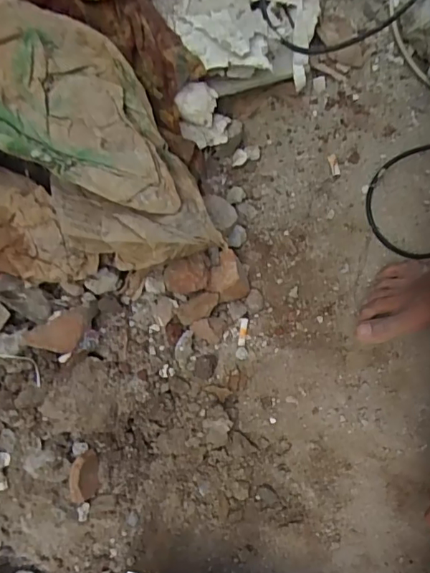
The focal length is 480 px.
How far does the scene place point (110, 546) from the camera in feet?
1.811

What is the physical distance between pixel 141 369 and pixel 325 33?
507 mm

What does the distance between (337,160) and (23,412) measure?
1.643 ft

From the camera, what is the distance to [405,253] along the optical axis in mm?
602

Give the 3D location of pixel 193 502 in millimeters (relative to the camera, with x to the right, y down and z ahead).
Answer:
(-28, 268, 570)

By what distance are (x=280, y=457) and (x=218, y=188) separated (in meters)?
0.375

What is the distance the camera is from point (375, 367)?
22.85 inches

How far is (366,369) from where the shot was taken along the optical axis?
58.2 cm

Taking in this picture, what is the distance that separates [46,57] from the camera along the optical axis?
57.2cm

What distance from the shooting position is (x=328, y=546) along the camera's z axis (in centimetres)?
52.6

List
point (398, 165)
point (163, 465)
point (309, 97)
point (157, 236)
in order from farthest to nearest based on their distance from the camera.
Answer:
point (309, 97) > point (398, 165) > point (163, 465) > point (157, 236)

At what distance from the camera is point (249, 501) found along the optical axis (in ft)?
1.854

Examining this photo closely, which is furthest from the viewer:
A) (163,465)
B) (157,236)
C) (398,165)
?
(398,165)

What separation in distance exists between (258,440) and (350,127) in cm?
44.3

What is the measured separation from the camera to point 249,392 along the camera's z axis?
609mm

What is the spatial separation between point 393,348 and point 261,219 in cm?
24.9

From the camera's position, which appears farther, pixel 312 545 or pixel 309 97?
pixel 309 97

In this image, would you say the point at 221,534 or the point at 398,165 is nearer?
the point at 221,534

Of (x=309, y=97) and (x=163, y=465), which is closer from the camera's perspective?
(x=163, y=465)

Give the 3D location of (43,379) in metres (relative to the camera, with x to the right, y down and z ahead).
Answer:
(-0.185, 0.106, 0.552)

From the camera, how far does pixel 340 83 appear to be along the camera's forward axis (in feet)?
2.343

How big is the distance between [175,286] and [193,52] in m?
0.272

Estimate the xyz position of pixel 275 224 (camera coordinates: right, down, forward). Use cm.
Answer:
(8.5, -7.9, 67.4)
